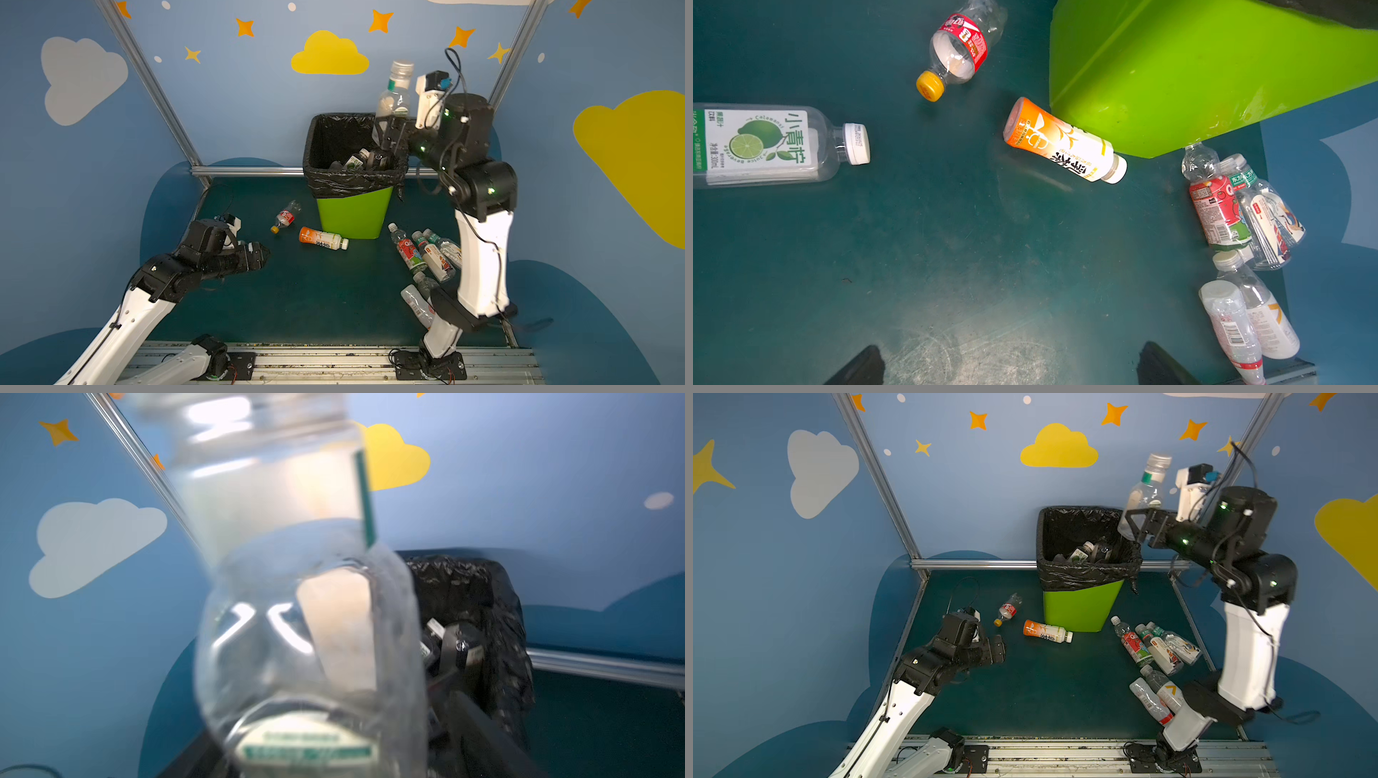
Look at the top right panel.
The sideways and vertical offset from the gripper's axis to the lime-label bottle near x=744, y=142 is 23.6 cm to the left and 3.1 cm up.
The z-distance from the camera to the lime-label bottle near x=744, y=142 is 23.0 cm.
